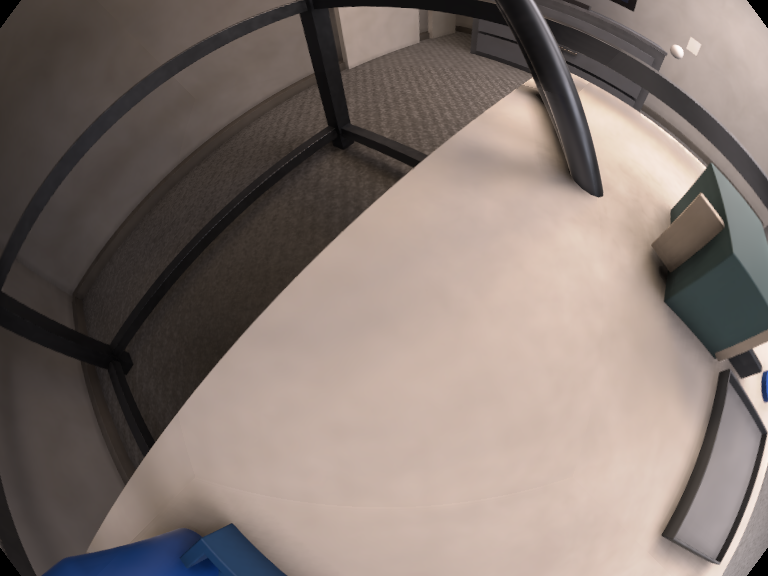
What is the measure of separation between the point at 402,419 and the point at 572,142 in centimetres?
36.2

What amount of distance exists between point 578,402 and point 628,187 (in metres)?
0.34

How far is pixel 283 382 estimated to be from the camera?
0.22m

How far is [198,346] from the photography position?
1020 millimetres

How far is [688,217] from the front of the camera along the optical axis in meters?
0.17

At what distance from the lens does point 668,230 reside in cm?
20.3

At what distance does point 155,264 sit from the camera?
124.5 cm

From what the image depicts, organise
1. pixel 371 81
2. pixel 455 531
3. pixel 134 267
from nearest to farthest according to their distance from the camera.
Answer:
1. pixel 455 531
2. pixel 134 267
3. pixel 371 81

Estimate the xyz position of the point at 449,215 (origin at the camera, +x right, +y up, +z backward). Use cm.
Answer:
(6.8, 7.6, -28.0)

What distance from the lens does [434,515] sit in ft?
0.54

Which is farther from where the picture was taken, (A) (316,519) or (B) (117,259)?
(B) (117,259)

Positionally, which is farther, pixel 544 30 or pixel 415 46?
pixel 415 46

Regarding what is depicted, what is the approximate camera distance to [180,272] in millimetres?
1065

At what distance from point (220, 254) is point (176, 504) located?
1.26 meters

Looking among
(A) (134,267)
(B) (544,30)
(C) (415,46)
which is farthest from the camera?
(C) (415,46)

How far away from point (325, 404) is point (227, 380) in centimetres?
10.0

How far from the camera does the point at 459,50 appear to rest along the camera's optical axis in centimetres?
216.6

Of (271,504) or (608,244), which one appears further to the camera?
(608,244)

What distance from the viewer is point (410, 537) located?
15.9 centimetres

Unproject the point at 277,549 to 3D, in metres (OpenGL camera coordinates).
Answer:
(-0.093, -0.228, -0.155)

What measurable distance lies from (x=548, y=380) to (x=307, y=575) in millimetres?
275

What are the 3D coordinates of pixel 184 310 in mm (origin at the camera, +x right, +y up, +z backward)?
(-957, -108, -1100)

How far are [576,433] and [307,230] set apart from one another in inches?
48.04
